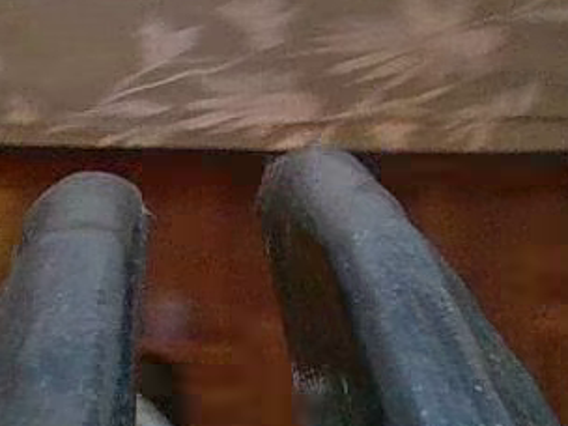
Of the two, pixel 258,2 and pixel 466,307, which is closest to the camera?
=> Pixel 466,307, it seems.
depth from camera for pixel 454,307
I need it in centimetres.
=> About 6.9 centimetres from the camera.
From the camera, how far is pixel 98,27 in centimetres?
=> Approximately 36.3 centimetres.
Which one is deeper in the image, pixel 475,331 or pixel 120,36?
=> Pixel 120,36 is the more distant one.
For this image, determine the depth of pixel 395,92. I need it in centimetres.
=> Approximately 43.6 centimetres.
